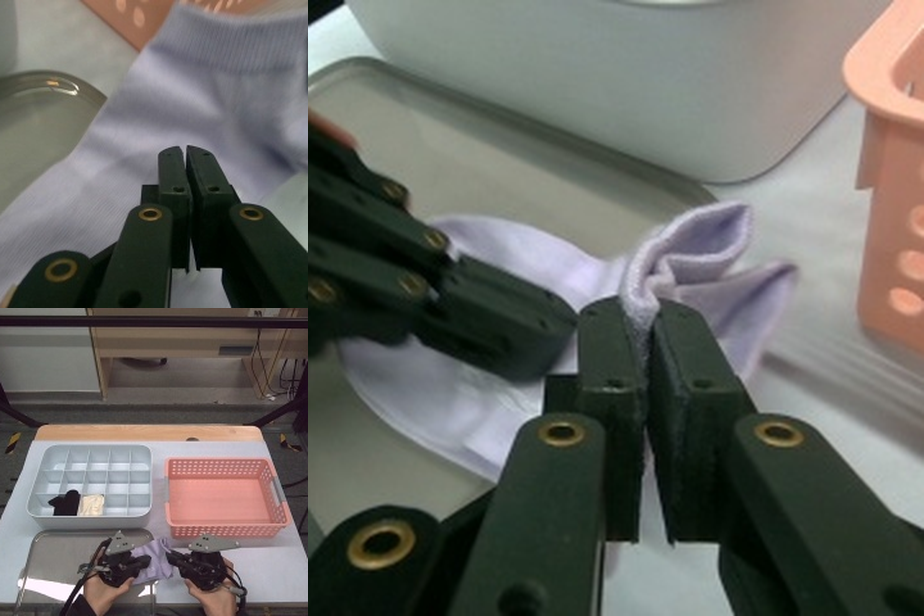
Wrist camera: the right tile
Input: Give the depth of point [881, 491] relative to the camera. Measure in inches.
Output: I'd say 5.8 in.
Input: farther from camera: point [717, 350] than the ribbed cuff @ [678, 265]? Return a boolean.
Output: False
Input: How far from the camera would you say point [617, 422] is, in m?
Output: The depth is 0.079 m.
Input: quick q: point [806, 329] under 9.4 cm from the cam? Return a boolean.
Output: False
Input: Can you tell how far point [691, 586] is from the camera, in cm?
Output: It's 13.9 cm away.
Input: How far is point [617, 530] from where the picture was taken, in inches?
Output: It's 3.1 in away.
